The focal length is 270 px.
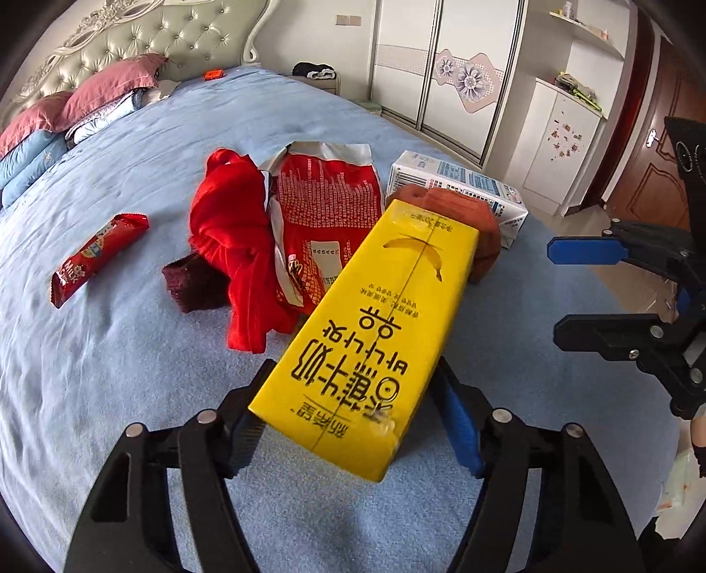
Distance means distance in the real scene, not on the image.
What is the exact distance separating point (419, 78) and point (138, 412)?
192.0 centimetres

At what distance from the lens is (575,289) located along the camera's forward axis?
0.173 m

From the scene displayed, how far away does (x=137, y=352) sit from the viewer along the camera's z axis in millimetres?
117

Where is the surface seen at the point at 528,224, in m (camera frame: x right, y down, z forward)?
(0.177, -0.072, 0.230)

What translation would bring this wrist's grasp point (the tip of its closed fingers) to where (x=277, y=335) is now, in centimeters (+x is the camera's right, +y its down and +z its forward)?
(-3.8, -1.5, 0.1)

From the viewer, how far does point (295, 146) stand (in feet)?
0.503

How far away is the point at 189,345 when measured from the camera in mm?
124

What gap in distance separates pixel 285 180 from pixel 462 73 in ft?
5.172

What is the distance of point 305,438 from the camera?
7.1 cm

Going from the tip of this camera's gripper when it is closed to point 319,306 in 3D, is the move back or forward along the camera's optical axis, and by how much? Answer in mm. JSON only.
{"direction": "back", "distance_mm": 38}

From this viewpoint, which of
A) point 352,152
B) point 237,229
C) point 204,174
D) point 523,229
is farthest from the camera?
point 204,174

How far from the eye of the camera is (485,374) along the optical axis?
0.125 meters

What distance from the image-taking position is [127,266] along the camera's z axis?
0.519 feet

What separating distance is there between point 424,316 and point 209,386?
103mm

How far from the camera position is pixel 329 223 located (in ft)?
0.476

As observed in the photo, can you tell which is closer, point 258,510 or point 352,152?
point 258,510

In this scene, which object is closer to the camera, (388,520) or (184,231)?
(388,520)

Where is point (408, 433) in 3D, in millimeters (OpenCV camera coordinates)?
(23, 60, 106)

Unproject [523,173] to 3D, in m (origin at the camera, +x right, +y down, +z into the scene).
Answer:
(0.947, -0.680, 1.201)

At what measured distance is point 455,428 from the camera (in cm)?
8.0

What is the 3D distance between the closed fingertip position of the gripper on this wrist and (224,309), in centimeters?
7.9

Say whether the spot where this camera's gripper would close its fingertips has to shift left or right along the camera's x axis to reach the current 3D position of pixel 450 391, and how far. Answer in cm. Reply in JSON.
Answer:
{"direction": "right", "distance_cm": 3.4}

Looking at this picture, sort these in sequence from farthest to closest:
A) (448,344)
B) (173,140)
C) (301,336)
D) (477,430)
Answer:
(173,140) → (448,344) → (301,336) → (477,430)

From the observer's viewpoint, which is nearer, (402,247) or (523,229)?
(402,247)

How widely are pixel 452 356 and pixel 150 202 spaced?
0.307 m

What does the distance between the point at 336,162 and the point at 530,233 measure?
19.1 cm

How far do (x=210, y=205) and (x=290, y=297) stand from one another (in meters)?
0.055
